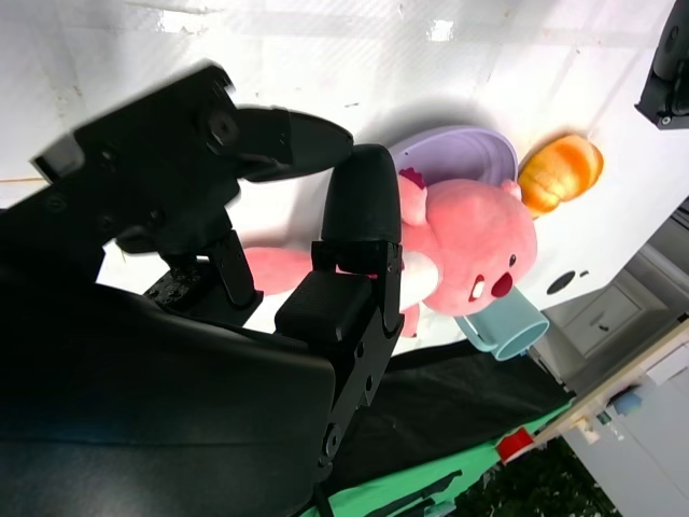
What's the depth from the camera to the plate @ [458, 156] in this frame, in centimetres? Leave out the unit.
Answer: 35.1
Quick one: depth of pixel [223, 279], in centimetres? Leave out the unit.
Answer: 11.5
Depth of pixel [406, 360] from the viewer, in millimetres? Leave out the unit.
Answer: 1006
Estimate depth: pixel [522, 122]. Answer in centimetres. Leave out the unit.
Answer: 37.6
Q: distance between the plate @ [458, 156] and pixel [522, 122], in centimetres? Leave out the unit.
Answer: 7.9
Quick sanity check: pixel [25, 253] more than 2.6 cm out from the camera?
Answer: yes
